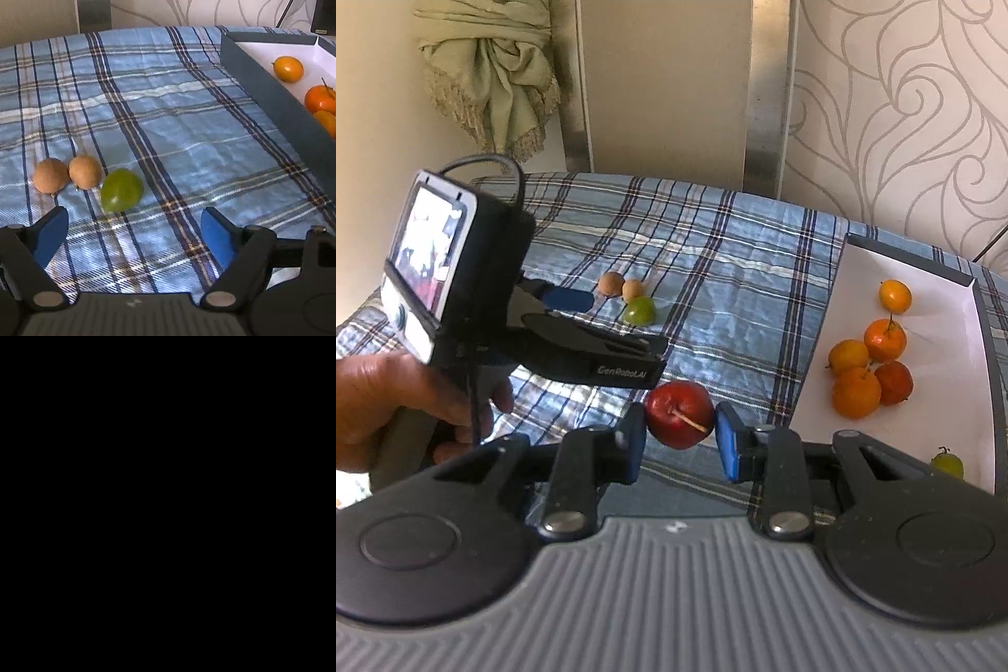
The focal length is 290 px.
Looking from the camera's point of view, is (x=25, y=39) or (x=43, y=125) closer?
(x=43, y=125)

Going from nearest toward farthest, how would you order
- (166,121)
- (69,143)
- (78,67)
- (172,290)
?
(172,290)
(69,143)
(166,121)
(78,67)

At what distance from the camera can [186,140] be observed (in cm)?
24.1

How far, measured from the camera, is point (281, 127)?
25.6 cm

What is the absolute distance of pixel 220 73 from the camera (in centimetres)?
33.4

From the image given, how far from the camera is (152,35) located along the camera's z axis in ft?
1.121

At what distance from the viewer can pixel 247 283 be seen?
0.071m

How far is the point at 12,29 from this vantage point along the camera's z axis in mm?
365

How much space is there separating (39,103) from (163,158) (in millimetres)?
140

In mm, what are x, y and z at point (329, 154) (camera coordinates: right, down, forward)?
(123, -8, 197)

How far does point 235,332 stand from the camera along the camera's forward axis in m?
0.054

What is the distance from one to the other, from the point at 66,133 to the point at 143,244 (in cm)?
12.4

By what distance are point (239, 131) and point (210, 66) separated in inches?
5.09

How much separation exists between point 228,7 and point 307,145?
1.427 feet

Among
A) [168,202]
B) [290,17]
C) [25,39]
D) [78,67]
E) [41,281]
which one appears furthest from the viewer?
[290,17]

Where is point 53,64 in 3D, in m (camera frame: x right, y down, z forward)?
(-0.126, -0.114, 0.291)

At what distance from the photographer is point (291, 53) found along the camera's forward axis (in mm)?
365

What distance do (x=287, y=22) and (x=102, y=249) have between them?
675mm

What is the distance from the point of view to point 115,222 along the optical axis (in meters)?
0.182

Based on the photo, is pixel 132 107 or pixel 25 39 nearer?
pixel 132 107

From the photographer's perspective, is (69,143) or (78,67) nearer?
(69,143)

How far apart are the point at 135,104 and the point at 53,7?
0.247m

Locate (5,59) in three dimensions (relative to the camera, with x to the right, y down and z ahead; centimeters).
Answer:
(-18.1, -12.1, 27.4)
